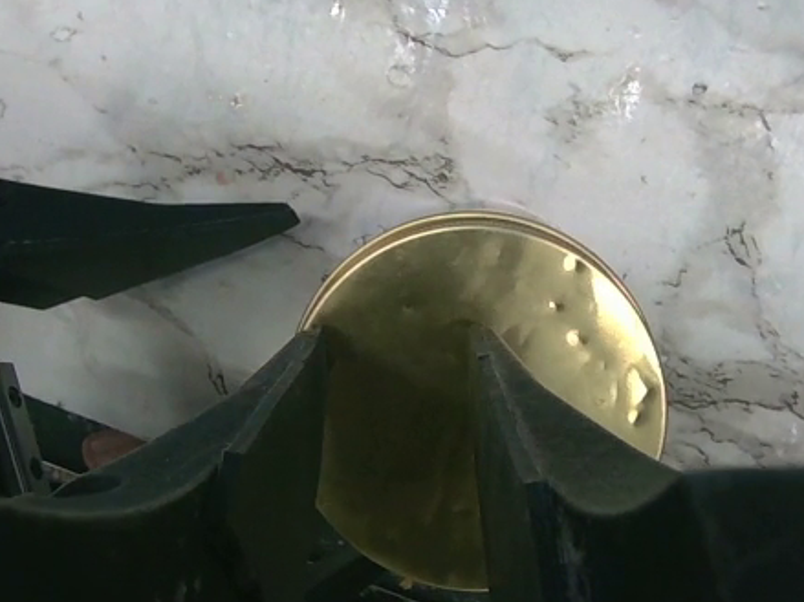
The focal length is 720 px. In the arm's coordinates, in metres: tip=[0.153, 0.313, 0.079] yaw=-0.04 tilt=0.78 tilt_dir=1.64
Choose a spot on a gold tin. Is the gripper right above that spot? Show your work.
Gold tin: pixel (396, 308)
Spot straight below the gripper: (398, 345)
Offset right in the picture ≈ 0.000 m
Offset up in the picture ≈ 0.008 m
Picture right, in the arm's axes = (cos(yaw), sin(yaw)) = (cos(-0.04), sin(-0.04)) = (0.999, -0.040)
Picture up, in the arm's axes = (-sin(yaw), cos(yaw)) = (0.040, 0.999)
Move = offset right × picture right + offset up × picture up = 0.000 × (0.999, -0.040) + 0.008 × (0.040, 0.999) = (0.000, 0.008) m
Target = tip + move = (0.153, 0.313) + (0.000, 0.008) = (0.153, 0.321) m
Distance to move = √(0.000² + 0.008²) = 0.008 m
Lined up (within 0.02 m)? 0.008 < 0.02, so yes
